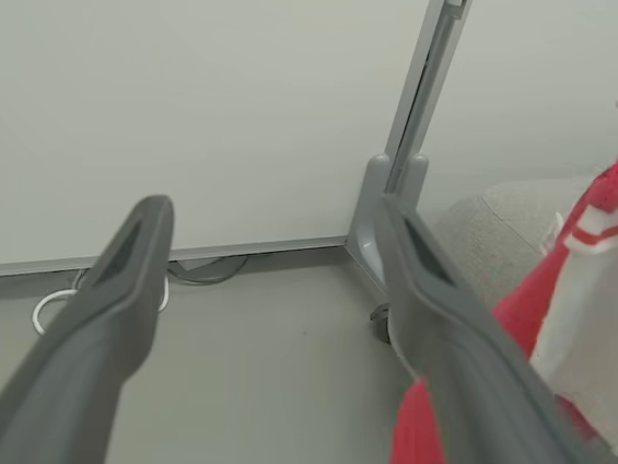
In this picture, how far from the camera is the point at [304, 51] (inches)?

27.9 in

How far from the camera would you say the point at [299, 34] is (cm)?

68.9 cm

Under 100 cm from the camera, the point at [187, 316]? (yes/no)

yes

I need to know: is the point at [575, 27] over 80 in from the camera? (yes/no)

no

